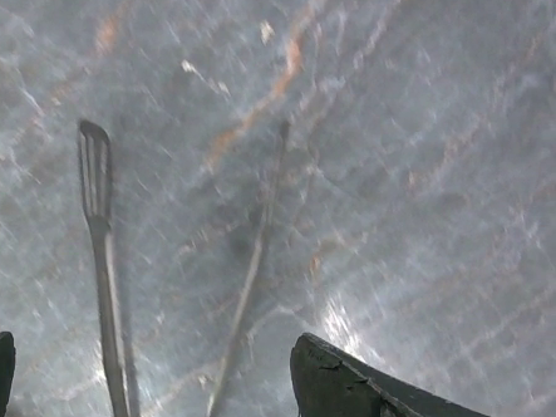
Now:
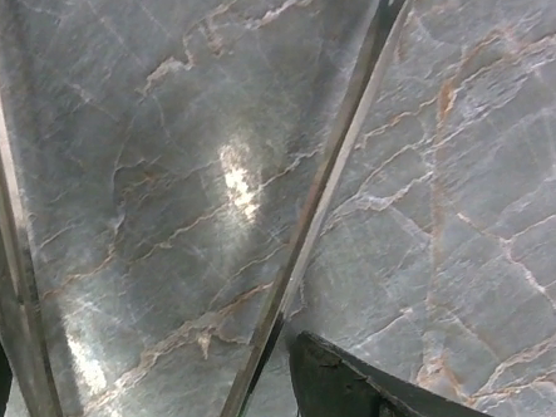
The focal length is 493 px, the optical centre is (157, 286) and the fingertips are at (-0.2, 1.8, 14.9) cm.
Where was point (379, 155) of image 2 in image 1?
[285, 289]
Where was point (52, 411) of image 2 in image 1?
[122, 415]
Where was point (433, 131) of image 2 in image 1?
[310, 278]
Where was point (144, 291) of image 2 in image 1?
[172, 352]
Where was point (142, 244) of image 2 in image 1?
[171, 328]
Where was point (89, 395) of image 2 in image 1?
[143, 408]
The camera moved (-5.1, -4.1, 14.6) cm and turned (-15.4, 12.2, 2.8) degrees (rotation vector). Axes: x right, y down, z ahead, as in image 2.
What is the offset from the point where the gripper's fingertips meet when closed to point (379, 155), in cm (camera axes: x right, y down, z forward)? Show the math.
Match in image 1: (285, 289)
Lens distortion: small
With the camera's turn undone = (285, 289) rotated by (15.4, -12.2, -2.8) degrees = (176, 151)
Parallax in x = 176 - 379 = -203 px
Pixels from centre = 176 - 157 = 19 px
Depth = (focal length * move right - pixels from centre * move ahead) / parallax = (493 * (-5.1) - 19 * 14.6) / (-203) = (-2514.3 - 277.4) / (-203) = -2791.7 / (-203) = 13.8 cm
Right of the camera = (x - centre x) * depth / focal length = (379 - 157) * 13.8 / 493 = 6.2 cm
Down from the camera = (y - centre y) * depth / focal length = (155 - 286) * 13.8 / 493 = -3.7 cm
From the fingertips = (right, down, depth) - fingertips = (6.2, -3.7, 13.8) - (-0.2, 1.8, 14.9) = (6.4, -5.5, -1.1) cm
Between the fingers? no
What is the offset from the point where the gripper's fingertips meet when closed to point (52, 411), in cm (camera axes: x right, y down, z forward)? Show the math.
Match in image 1: (122, 415)
Lens distortion: small
With the camera's turn undone = (122, 415) rotated by (15.4, -12.2, -2.8) degrees = (19, 286)
Parallax in y = 286 - 411 = -125 px
Pixels from centre = 286 - 286 = 0 px
Depth = (focal length * move down - pixels from centre * move ahead) / parallax = (493 * (-4.1) - 0 * 14.6) / (-125) = (-2021.3 - 0) / (-125) = -2021.3 / (-125) = 16.2 cm
Right of the camera = (x - centre x) * depth / focal length = (52 - 157) * 16.2 / 493 = -3.5 cm
Down from the camera = (y - centre y) * depth / focal length = (411 - 286) * 16.2 / 493 = 4.1 cm
From the fingertips = (right, down, depth) - fingertips = (-3.5, 4.1, 16.2) - (-0.2, 1.8, 14.9) = (-3.3, 2.3, 1.3) cm
Between the fingers? no
